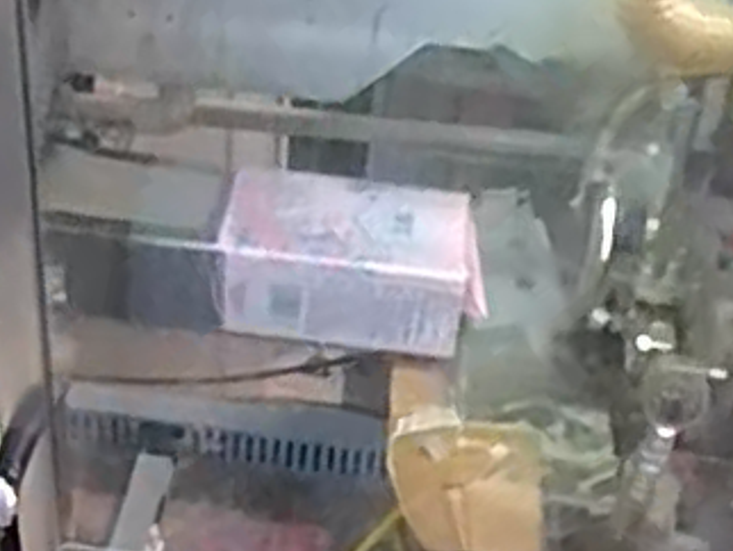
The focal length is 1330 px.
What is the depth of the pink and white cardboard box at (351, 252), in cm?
112.5
